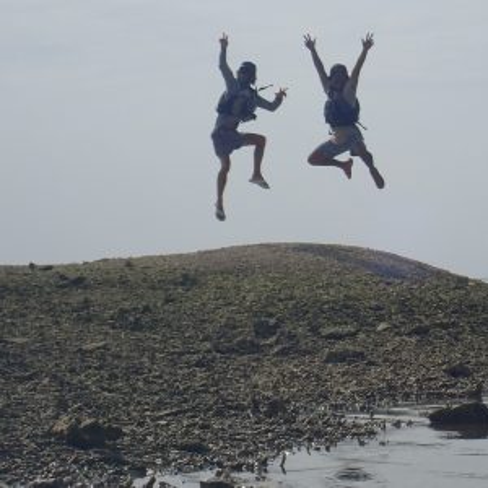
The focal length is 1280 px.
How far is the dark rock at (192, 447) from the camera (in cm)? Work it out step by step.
Opposite edges: (177, 444), (209, 449)
Physical size ≈ 37.0 cm
Size in the image = √((209 - 177)² + (449 - 444)²) = 32 px
Depth = focal length × physical size / size in the image = 1280 × 37.0 / 32 = 1480.0 cm
